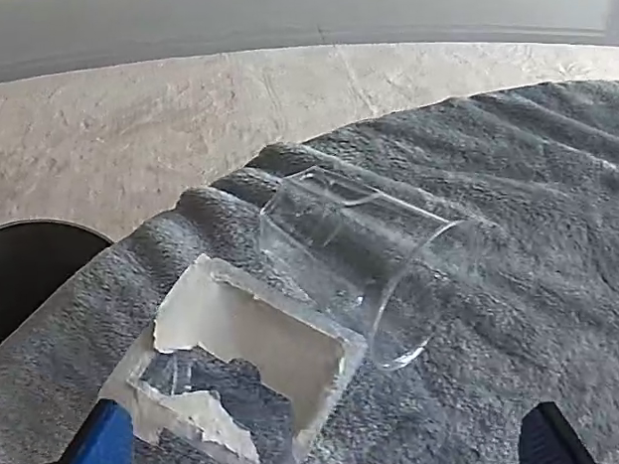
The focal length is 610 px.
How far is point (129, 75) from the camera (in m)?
1.09
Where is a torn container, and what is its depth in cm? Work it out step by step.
Location: (237, 368)
Opposite edges: (147, 329), (322, 426)
Size in pixels = √((322 - 147)² + (426 - 329)²) = 200 px
True size ≈ 7.4 cm
Distance = focal length × true size / size in pixels = 610 × 7.4 / 200 = 22.6 cm
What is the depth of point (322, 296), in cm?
27.7
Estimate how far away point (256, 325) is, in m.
0.23
